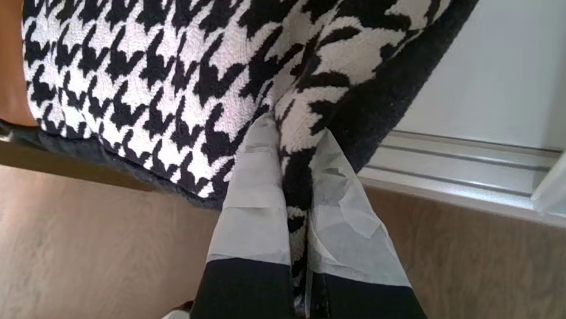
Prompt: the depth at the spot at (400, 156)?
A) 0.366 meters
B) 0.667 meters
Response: B)

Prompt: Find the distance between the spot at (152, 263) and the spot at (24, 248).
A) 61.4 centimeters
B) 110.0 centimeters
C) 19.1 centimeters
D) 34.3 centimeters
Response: A)

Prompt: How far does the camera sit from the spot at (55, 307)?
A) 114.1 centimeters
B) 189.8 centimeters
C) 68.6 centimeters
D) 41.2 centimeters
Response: A)

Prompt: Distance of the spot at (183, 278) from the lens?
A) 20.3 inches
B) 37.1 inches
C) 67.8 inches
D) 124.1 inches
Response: B)

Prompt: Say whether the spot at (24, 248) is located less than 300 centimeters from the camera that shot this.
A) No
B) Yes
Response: B)

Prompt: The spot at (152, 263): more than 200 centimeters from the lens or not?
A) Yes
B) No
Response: B)

